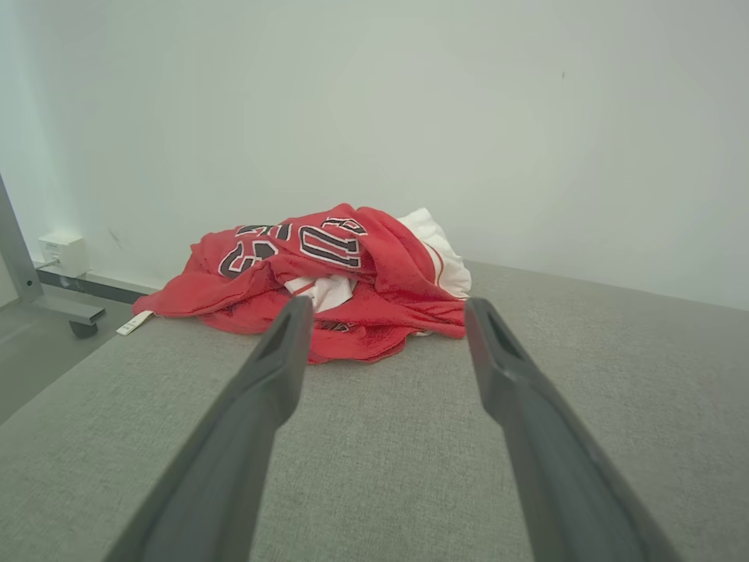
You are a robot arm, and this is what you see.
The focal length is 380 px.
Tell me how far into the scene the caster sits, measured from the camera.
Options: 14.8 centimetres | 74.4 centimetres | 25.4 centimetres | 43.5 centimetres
74.4 centimetres
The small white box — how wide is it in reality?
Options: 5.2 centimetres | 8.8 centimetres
8.8 centimetres
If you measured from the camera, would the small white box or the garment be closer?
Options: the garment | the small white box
the garment
